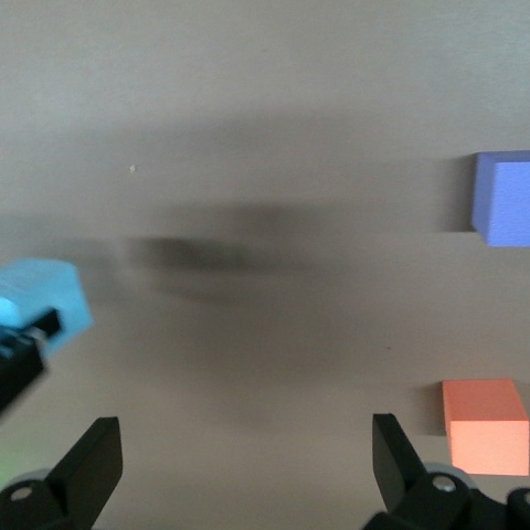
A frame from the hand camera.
Does the held blue block at 24,304 have to be shifted right or left in the frame to come in line with the gripper?
Right.

Would going 0.4 meters forward take the gripper's fingertips beyond the held blue block at 24,304?
Yep.

